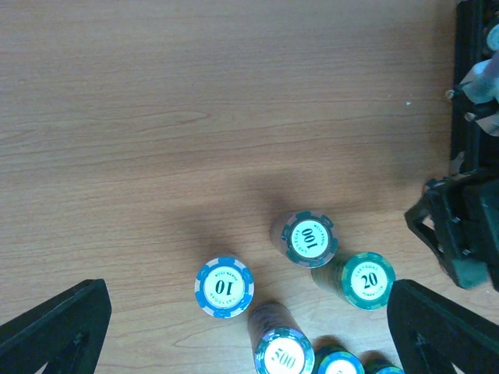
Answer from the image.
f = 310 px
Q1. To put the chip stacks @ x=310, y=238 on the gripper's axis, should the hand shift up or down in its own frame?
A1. Shift down.

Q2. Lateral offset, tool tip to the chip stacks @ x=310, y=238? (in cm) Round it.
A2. Estimate: 4 cm right.

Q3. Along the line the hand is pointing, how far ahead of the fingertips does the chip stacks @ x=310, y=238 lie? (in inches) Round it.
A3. 4 in in the pointing direction.

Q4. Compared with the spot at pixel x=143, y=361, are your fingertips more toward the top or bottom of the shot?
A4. The fingertips are closer to the top edge than the spot at pixel x=143, y=361.

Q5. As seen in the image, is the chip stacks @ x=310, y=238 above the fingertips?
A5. Yes.

